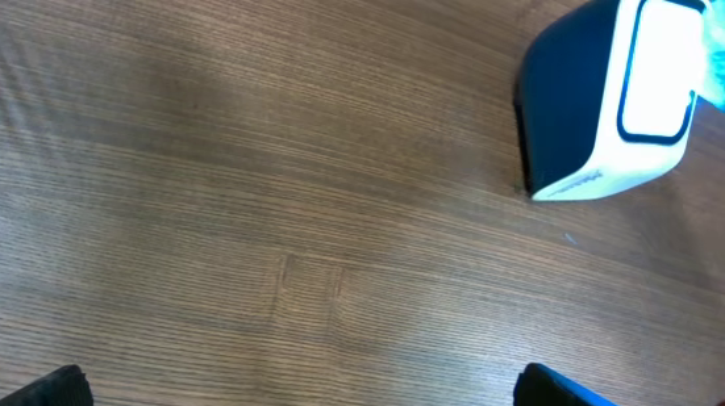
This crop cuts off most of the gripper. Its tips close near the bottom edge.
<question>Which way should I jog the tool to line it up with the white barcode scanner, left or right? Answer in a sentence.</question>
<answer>Relative to my fingers, the white barcode scanner is on my right.</answer>
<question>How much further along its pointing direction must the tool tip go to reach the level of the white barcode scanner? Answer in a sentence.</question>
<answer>The fingertips would draw even with the white barcode scanner after a forward move of 7.7 in.</answer>
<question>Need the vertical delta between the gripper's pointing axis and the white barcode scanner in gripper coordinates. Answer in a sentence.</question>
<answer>Relative to where the jaws point in the wrist view, the white barcode scanner is 2.2 in up.</answer>
